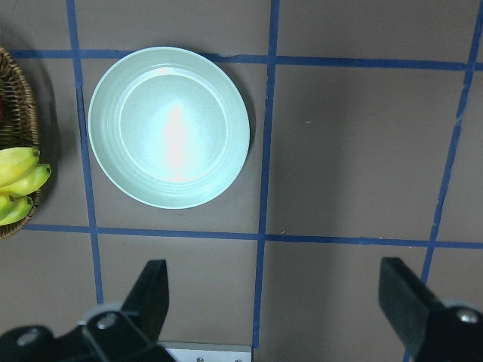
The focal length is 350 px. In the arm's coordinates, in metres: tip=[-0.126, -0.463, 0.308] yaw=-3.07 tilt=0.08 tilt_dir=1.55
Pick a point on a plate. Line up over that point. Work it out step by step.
Plate: pixel (170, 128)
Spot straight below the gripper: (263, 142)
Gap right in the image ≈ -0.117 m
Gap up in the image ≈ 0.021 m
Image right, in the arm's axes = (cos(yaw), sin(yaw)) = (cos(-3.07), sin(-3.07)) = (-0.997, -0.072)
Image up, in the arm's axes = (-sin(yaw), cos(yaw)) = (0.072, -0.997)
Move = gap right × image right + gap up × image up = -0.117 × (-0.997, -0.072) + 0.021 × (0.072, -0.997) = (0.118, -0.013) m
Goal = tip + move = (-0.126, -0.463) + (0.118, -0.013) = (-0.008, -0.476) m
Distance to move = √(0.118² + (-0.013)²) = 0.119 m
Lined up before the move (within 0.02 m)? 0.119 ≥ 0.02, so no
